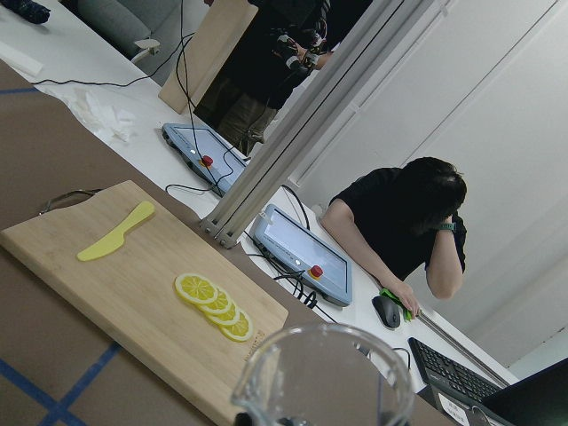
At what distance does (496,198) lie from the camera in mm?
2455

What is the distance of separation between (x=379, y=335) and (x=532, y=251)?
5.596 ft

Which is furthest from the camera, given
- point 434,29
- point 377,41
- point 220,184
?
point 434,29

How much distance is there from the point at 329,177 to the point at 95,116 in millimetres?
1889

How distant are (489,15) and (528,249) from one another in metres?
1.365

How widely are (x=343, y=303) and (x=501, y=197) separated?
1868mm

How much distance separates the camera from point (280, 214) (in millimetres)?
1144

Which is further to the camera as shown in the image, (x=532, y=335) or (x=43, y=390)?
(x=532, y=335)

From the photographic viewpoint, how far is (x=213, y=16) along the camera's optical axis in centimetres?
118.7

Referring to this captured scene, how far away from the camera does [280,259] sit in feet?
3.193

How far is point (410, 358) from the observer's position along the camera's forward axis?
106.0 centimetres

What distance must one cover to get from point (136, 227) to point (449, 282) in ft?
3.351

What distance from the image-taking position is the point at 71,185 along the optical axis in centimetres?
58.1

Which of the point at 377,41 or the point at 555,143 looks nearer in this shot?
the point at 377,41

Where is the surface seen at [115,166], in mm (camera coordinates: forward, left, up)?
(681, 281, 75)

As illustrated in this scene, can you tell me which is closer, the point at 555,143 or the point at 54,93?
the point at 54,93

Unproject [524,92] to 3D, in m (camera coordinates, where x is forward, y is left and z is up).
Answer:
(2.237, -1.311, 0.650)

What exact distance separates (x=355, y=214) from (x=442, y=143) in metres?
1.322

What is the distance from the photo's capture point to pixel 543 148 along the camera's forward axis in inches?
91.24

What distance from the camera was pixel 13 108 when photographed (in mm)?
622

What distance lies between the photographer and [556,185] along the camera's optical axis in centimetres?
237.0

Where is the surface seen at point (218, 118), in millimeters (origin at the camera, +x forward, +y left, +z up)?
(1647, 266, 374)

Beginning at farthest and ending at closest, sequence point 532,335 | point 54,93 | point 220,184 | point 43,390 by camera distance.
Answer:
point 532,335 > point 220,184 > point 54,93 > point 43,390
